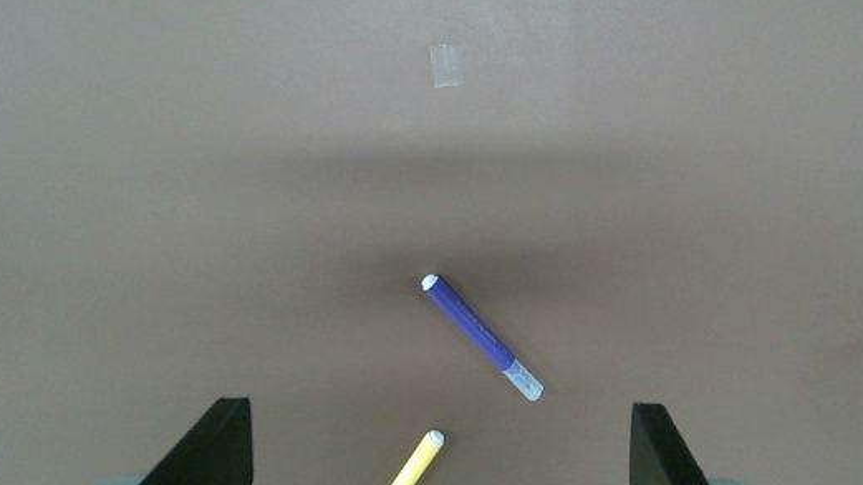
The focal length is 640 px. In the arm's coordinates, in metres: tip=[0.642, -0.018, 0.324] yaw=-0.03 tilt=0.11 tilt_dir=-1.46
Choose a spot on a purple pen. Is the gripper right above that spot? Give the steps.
Purple pen: at (433, 283)
Going straight down, the gripper lands at: (463, 170)
Offset right in the image ≈ -0.025 m
Offset up in the image ≈ -0.087 m
Image right, in the arm's axes = (cos(yaw), sin(yaw)) = (cos(-0.03), sin(-0.03)) = (1.000, -0.030)
Image up, in the arm's axes = (-sin(yaw), cos(yaw)) = (0.030, 1.000)
Move = offset right × image right + offset up × image up = -0.025 × (1.000, -0.030) + (-0.087) × (0.030, 1.000) = (-0.028, -0.086) m
New position = tip + move = (0.642, -0.018) + (-0.028, -0.086) = (0.614, -0.104) m
Length of the move = √((-0.028)² + (-0.086)²) = 0.090 m
Lined up (within 0.02 m)? 0.090 ≥ 0.02, so no
